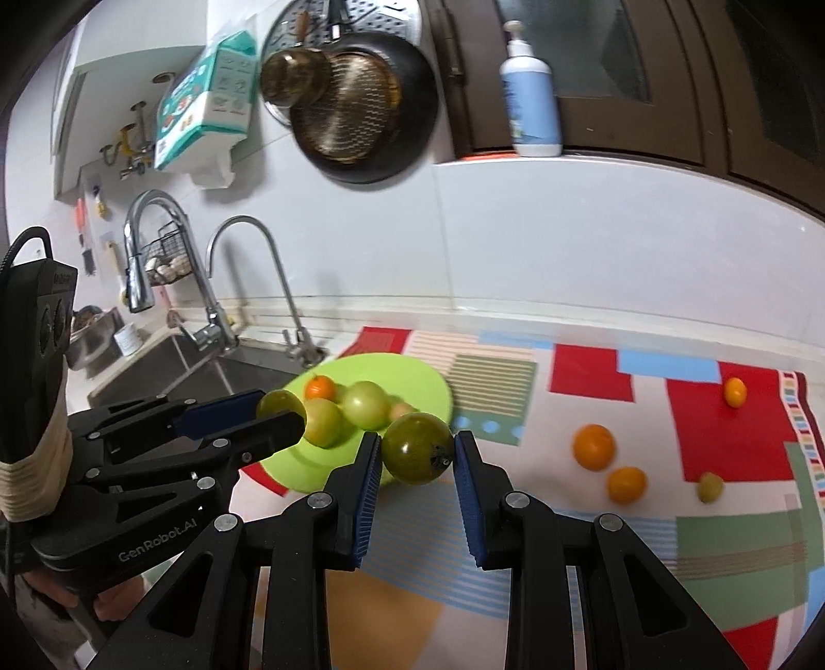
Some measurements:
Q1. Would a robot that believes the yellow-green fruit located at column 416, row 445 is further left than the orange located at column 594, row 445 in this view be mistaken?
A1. no

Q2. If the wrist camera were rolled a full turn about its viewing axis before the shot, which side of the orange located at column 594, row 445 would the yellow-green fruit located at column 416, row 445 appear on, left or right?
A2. left

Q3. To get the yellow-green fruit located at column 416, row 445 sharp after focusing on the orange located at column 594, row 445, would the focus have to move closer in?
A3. yes

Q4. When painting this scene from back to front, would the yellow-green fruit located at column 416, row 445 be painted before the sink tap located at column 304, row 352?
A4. no

